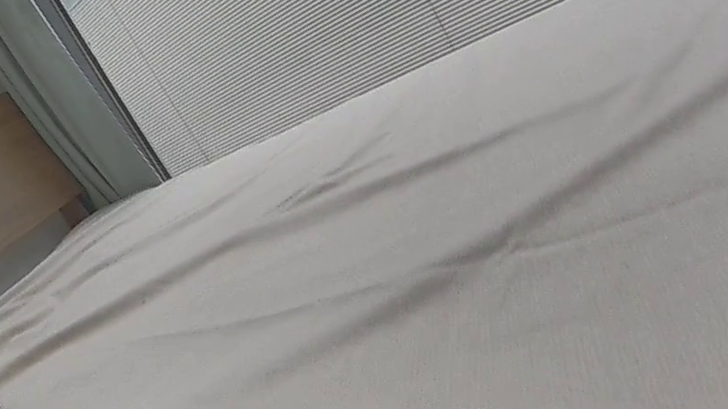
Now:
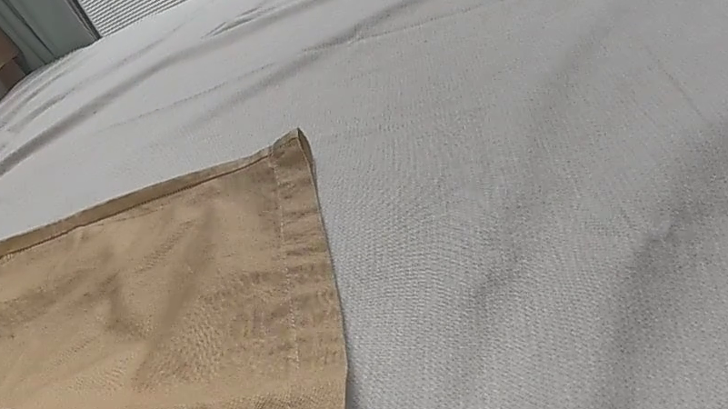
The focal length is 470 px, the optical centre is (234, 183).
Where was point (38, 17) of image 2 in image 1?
[103, 156]
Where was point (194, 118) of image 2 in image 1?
[265, 361]
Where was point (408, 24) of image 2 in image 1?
[584, 228]
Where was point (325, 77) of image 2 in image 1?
[469, 329]
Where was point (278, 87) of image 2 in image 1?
[392, 333]
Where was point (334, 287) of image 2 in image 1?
out of view
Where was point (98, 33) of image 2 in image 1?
[166, 174]
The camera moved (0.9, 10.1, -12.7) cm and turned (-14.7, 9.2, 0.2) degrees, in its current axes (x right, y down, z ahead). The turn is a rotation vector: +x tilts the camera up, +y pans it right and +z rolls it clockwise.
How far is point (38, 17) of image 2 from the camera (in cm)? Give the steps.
In image 1: (103, 156)
Lens distortion: too large to triangulate
Depth by eye ≈ 128.6 cm
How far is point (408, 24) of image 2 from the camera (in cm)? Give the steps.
In image 1: (584, 228)
Lens distortion: too large to triangulate
Depth by eye ≈ 38.6 cm
